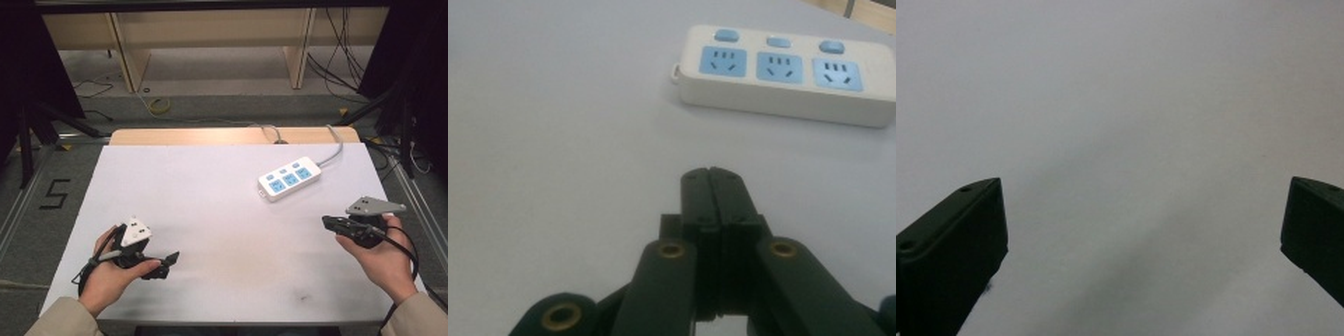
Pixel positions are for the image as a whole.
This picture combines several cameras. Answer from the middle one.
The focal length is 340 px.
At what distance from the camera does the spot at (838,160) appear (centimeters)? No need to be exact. around 24cm
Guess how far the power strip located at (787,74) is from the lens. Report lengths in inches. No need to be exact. around 10in
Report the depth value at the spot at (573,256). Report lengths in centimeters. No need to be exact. around 19cm
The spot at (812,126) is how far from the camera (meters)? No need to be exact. around 0.25m
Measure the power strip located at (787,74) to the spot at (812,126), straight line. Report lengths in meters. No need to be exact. around 0.04m
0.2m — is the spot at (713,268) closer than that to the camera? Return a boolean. true
